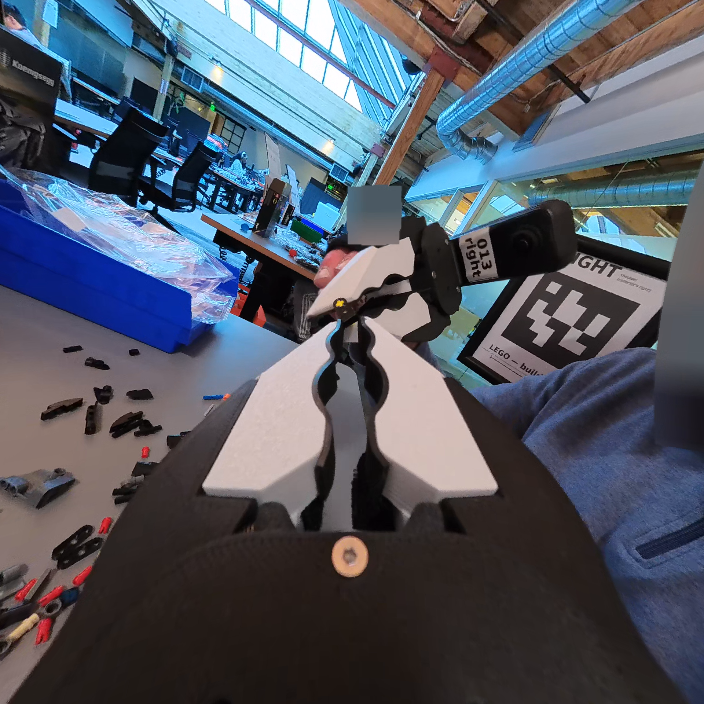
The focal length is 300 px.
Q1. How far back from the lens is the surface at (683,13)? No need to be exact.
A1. 7 ft from the camera.

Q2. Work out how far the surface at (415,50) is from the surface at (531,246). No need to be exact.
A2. 14 ft or so.

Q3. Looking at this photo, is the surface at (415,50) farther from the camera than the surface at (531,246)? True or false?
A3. true

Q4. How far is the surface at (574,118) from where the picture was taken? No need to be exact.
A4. 9 ft from the camera.

